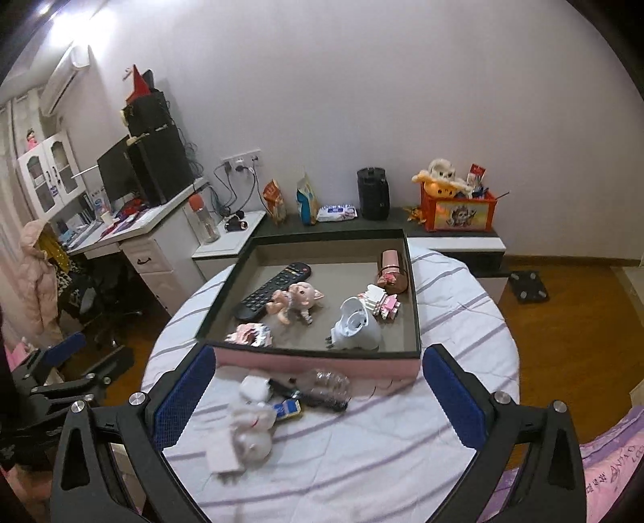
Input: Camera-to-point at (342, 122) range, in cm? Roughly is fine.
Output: 96 cm
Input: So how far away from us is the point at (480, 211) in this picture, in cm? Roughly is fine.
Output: 86 cm
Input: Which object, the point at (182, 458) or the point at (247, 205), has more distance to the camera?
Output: the point at (247, 205)
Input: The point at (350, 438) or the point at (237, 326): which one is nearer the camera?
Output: the point at (350, 438)
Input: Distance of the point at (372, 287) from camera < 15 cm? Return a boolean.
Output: false
